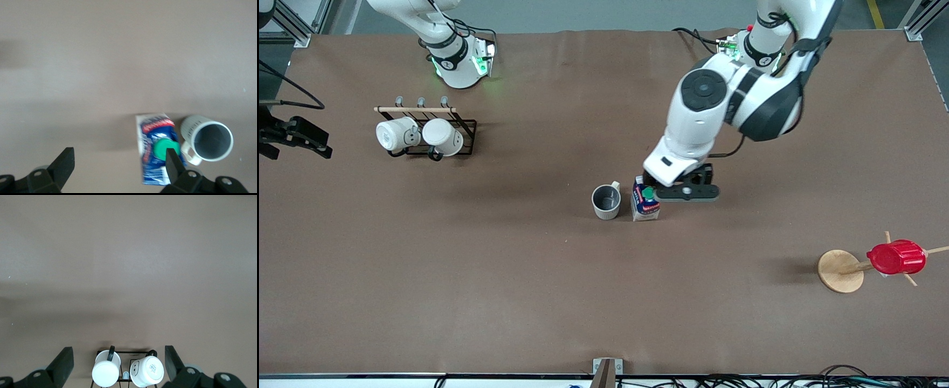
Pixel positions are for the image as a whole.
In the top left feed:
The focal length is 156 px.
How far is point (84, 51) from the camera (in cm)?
40.9
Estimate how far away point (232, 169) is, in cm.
41.6
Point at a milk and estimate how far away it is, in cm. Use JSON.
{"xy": [157, 155], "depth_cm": 21.7}
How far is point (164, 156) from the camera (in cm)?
21.6
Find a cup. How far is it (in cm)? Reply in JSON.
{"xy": [208, 139], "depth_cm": 39.5}
